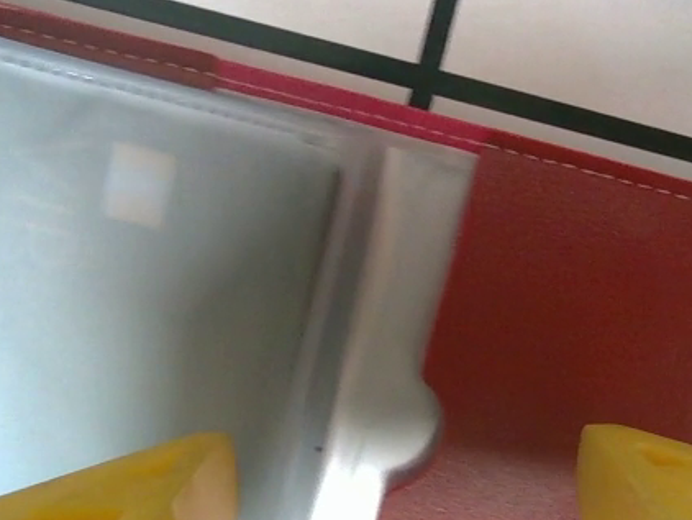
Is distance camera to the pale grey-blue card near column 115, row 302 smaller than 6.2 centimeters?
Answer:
No.
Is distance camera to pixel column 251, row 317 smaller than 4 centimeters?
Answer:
No.
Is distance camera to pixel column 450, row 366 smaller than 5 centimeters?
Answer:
No.
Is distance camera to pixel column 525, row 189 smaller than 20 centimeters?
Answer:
Yes.
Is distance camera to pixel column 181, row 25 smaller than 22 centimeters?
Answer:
Yes.
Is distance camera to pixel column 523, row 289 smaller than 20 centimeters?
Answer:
Yes.
